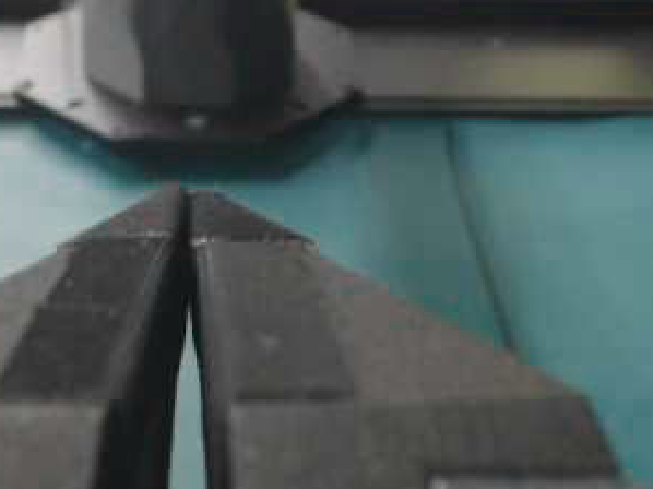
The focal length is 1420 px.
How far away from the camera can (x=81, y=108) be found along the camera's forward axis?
0.738 metres

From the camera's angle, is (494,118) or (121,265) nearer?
(121,265)

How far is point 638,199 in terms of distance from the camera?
0.768m

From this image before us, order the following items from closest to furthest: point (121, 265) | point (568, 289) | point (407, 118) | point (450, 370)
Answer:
point (450, 370)
point (121, 265)
point (568, 289)
point (407, 118)

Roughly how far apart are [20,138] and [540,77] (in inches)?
12.75

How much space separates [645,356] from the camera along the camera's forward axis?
656 millimetres

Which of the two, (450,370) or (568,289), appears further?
(568,289)

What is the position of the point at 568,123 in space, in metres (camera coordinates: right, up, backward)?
(0.139, 0.070, -0.832)

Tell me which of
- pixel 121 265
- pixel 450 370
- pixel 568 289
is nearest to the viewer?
pixel 450 370

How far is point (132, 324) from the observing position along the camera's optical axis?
112 millimetres

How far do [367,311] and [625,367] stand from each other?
1.800ft

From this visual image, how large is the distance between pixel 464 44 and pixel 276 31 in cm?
20.1

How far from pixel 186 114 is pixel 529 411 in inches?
26.13

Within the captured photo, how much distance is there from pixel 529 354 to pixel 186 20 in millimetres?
620

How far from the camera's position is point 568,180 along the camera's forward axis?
2.551ft

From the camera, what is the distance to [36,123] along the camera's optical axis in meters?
0.769

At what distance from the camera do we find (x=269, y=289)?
0.119 meters

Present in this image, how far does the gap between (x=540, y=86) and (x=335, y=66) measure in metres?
0.128

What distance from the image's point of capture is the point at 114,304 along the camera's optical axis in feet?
0.377

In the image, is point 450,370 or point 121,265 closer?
point 450,370

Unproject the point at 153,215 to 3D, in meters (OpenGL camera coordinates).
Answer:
(-0.018, 0.003, -0.149)

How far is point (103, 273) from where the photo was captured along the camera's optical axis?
125 mm

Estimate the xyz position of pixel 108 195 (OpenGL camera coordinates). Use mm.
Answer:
(-111, 25, -717)
